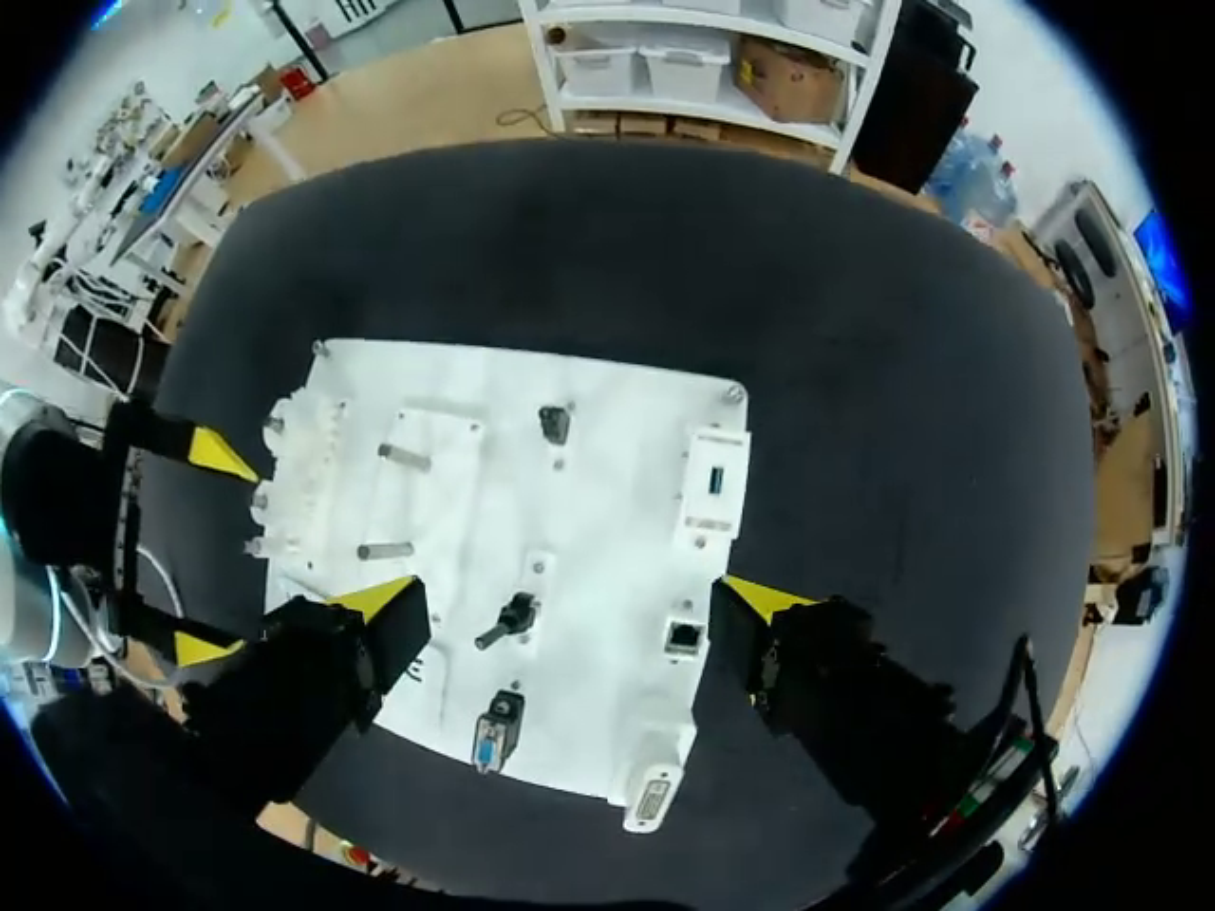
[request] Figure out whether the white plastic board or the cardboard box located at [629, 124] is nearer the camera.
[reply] The white plastic board.
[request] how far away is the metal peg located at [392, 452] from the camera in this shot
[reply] 6.9 inches.
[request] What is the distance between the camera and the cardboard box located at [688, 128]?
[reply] 42.2 inches.
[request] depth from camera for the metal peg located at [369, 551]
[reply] 6.5 inches.
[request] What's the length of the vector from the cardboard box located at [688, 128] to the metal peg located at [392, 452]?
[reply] 59.8 inches.
